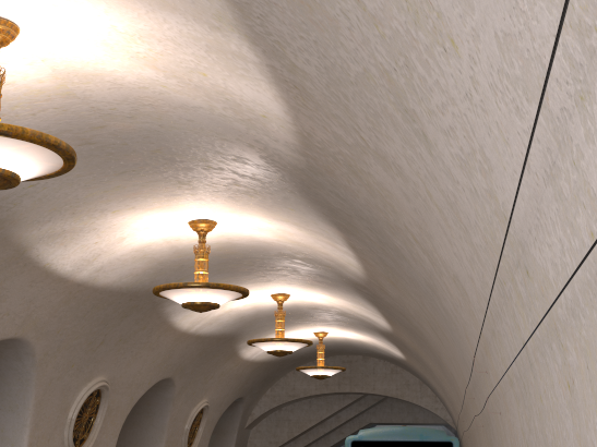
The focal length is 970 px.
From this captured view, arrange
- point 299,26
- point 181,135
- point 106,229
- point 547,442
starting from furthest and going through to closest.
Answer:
point 106,229 → point 181,135 → point 299,26 → point 547,442

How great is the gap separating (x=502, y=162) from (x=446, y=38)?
306 mm

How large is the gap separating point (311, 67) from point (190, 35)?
3.56ft

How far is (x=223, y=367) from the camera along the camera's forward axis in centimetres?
1888

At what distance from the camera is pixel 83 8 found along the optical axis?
519 cm

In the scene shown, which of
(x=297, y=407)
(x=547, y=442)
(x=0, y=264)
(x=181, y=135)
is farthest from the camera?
(x=297, y=407)

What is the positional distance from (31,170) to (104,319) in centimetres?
716

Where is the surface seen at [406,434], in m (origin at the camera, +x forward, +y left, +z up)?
(18.19, -2.05, -4.00)

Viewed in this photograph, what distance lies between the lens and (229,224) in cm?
1021

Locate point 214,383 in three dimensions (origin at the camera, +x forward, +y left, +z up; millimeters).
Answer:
(19192, 1686, -3205)

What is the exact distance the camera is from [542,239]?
210cm

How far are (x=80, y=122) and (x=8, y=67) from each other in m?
1.07

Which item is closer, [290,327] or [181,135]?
[181,135]

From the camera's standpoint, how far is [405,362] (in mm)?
20753

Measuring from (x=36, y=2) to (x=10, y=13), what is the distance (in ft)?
0.79

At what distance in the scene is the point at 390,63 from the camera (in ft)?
9.92

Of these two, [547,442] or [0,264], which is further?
[0,264]

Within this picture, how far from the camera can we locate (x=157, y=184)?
8745mm

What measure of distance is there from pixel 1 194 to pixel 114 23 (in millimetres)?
3234

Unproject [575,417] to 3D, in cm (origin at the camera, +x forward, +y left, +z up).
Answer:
(230, -66, -46)

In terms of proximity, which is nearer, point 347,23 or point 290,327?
point 347,23

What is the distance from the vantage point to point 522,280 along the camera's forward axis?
265 centimetres

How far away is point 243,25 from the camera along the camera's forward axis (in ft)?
14.5
